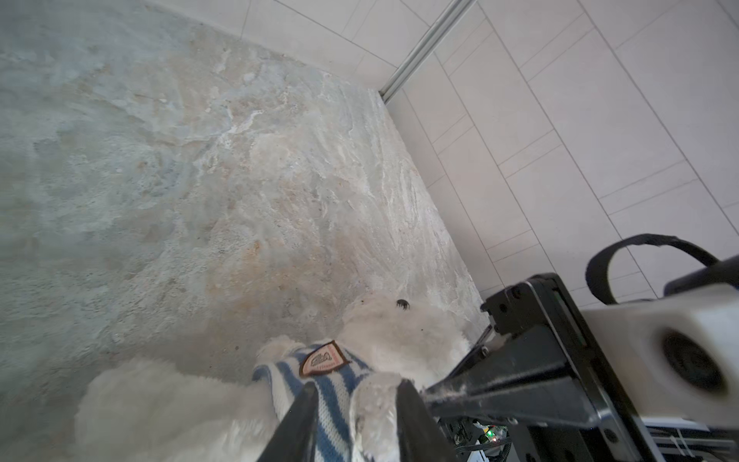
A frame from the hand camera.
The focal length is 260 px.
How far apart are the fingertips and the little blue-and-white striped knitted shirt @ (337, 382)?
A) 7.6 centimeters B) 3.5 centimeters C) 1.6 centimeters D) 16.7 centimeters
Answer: A)
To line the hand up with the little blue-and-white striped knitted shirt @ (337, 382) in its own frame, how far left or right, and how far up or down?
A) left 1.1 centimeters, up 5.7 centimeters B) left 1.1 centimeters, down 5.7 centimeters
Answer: B)
